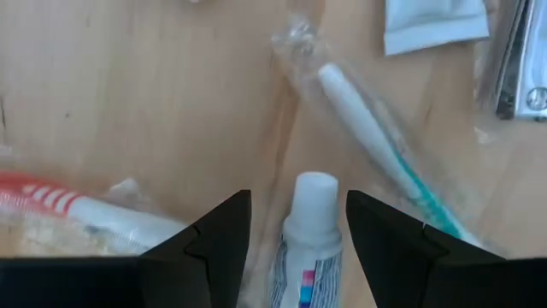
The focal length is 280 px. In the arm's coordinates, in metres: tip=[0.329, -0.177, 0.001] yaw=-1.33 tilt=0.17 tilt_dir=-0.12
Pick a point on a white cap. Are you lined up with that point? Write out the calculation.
White cap: at (312, 219)
Spot straight below the gripper: (301, 204)
Gap right in the picture ≈ 0.003 m
Gap up in the picture ≈ -0.003 m
Picture right, in the arm's axes = (cos(yaw), sin(yaw)) = (cos(-1.33), sin(-1.33)) = (0.238, -0.971)
Picture up, in the arm's axes = (-sin(yaw), cos(yaw)) = (0.971, 0.238)
Move = gap right × picture right + gap up × picture up = 0.003 × (0.238, -0.971) + (-0.003) × (0.971, 0.238) = (-0.002, -0.004) m
Target = tip + move = (0.329, -0.177) + (-0.002, -0.004) = (0.327, -0.181) m
Distance to move = √((-0.002)² + (-0.004)²) = 0.004 m
Lined up (within 0.02 m)? 0.004 < 0.02, so yes
